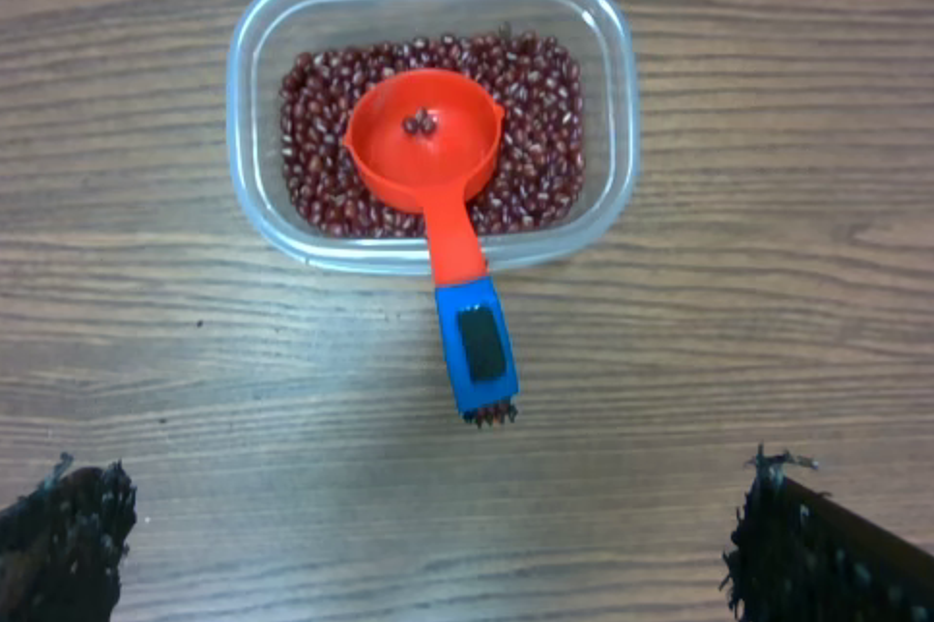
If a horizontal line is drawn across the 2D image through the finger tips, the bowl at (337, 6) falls above it.
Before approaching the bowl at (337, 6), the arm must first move 0.044 m left and 0.064 m up.
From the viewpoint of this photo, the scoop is 0.270 m away.
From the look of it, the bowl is 0.254 m from the camera.
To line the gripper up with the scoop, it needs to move 0.007 m left.
